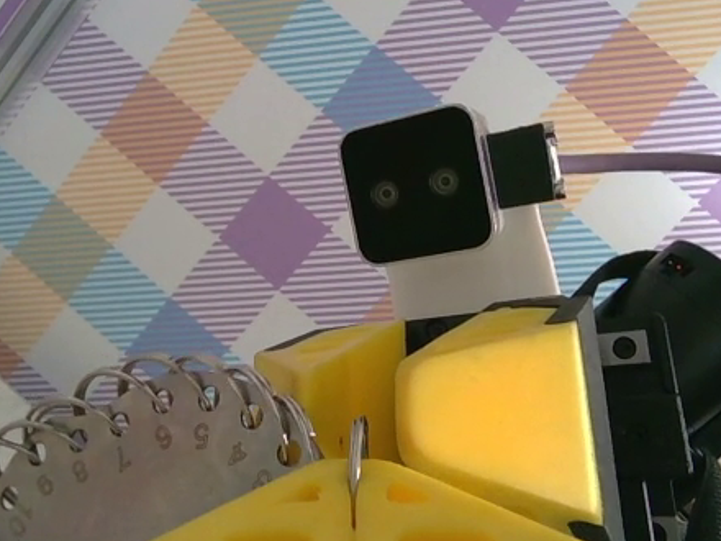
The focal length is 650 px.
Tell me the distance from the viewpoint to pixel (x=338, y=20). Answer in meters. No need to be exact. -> approx. 0.66 m
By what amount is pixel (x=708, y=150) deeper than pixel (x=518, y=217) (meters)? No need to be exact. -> approx. 0.45 m
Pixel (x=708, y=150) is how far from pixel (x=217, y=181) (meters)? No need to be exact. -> approx. 0.51 m
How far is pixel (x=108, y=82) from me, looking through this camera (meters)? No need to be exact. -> approx. 0.69 m
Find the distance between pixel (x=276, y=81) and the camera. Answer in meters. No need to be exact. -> approx. 0.67 m
